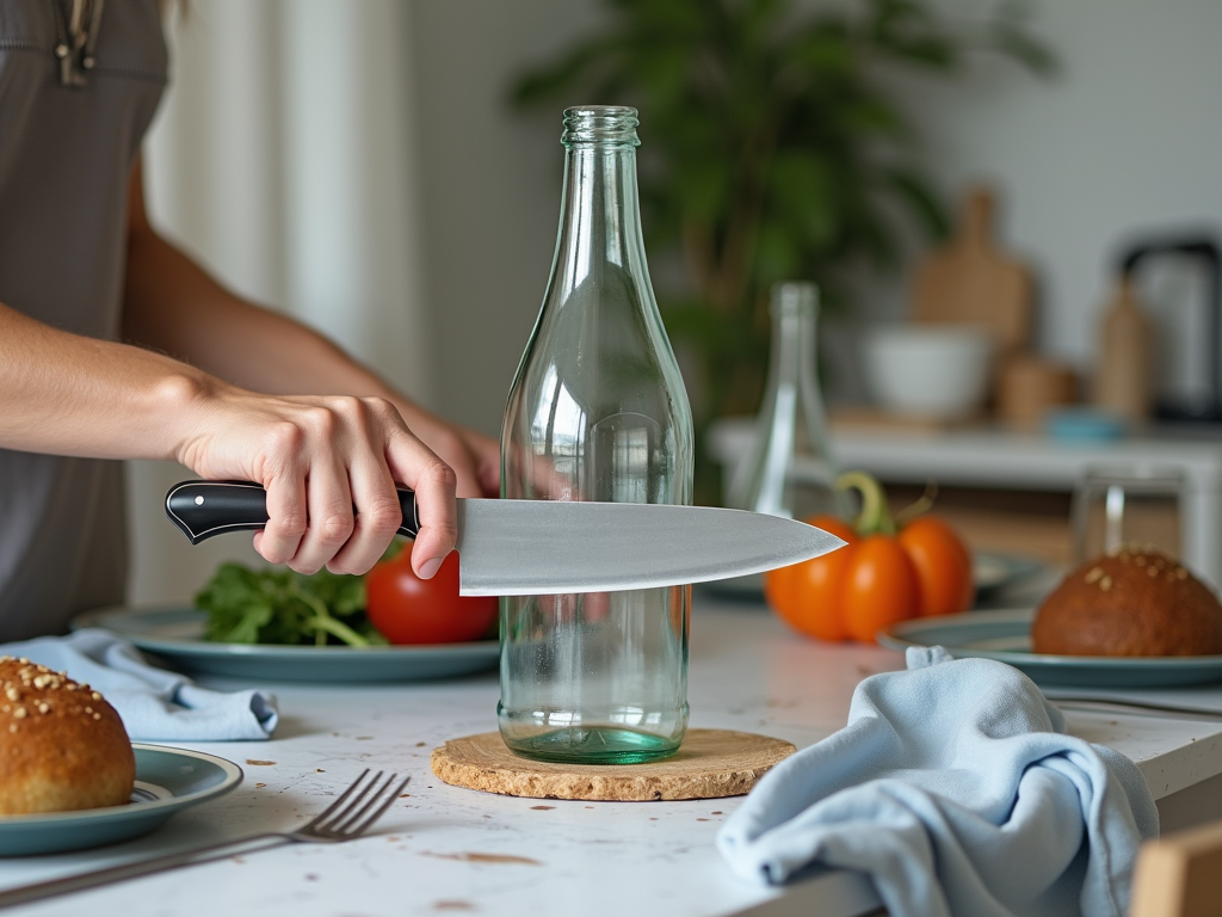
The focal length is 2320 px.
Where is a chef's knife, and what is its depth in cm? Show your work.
Location: (556, 540)
Edges: (165, 510), (840, 545)
Span in pixels = √((840 - 165)² + (545 - 510)²) = 676 px
Real span ≈ 30.8 cm
Depth = focal length · real span / span in pixels = 2320 · 30.8 / 676 = 105.7 cm
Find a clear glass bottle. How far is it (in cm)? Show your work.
Location: (596, 454)
Edges: (591, 762), (600, 106)
Span in pixels = √((600 - 591)² + (762 - 106)²) = 656 px
Real span ≈ 30.9 cm
Depth = focal length · real span / span in pixels = 2320 · 30.9 / 656 = 109.3 cm
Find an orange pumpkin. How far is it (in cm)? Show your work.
Location: (874, 572)
Edges: (769, 599), (967, 551)
Span in pixels = √((967 - 769)² + (599 - 551)²) = 204 px
Real span ≈ 13.0 cm
Depth = focal length · real span / span in pixels = 2320 · 13.0 / 204 = 147.8 cm
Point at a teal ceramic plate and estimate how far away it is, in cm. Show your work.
Location: (282, 659)
Edges: (72, 626), (494, 666)
Span in pixels = √((494 - 72)² + (666 - 626)²) = 424 px
Real span ≈ 23.8 cm
Depth = focal length · real span / span in pixels = 2320 · 23.8 / 424 = 130.2 cm
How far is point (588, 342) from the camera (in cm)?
109.5
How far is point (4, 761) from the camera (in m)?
0.952
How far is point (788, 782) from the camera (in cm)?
98.6
